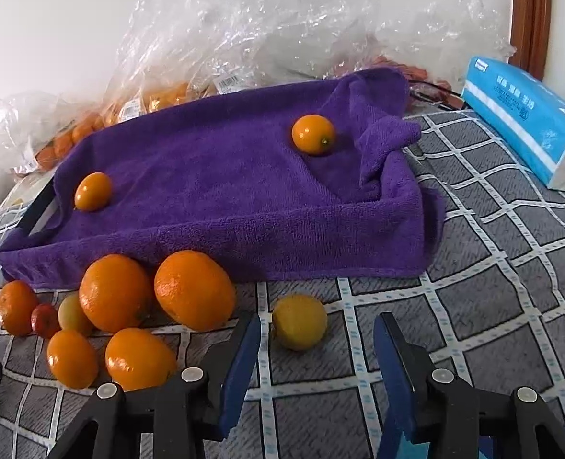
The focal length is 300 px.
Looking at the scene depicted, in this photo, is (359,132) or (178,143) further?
(178,143)

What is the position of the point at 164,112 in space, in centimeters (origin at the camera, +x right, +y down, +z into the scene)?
(-13.5, -13.0, 29.5)

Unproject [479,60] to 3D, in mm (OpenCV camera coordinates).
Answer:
(189, -175, 210)

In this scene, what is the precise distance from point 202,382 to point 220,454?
0.173ft

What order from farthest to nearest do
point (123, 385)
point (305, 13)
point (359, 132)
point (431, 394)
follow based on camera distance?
point (305, 13)
point (359, 132)
point (123, 385)
point (431, 394)

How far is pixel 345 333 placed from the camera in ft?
0.408

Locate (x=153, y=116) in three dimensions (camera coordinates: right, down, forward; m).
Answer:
(-0.149, -0.128, 0.296)

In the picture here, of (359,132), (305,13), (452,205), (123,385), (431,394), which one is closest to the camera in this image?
(431,394)

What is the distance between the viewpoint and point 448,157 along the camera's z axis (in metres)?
0.205

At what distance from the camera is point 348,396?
104 mm

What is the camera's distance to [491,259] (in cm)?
12.2

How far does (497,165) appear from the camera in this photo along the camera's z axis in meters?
0.176

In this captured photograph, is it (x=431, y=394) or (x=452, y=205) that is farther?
(x=452, y=205)

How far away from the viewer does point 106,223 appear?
0.698 ft

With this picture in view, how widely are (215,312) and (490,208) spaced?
0.172m

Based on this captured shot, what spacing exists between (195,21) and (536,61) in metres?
0.554

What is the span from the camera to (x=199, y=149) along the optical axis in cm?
26.9

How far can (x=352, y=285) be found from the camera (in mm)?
140

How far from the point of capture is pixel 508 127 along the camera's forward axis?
191 millimetres

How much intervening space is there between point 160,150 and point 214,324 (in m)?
0.226

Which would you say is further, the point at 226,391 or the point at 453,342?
the point at 453,342

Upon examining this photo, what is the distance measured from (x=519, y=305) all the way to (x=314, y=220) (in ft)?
0.347

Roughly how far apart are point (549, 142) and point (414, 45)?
242 mm
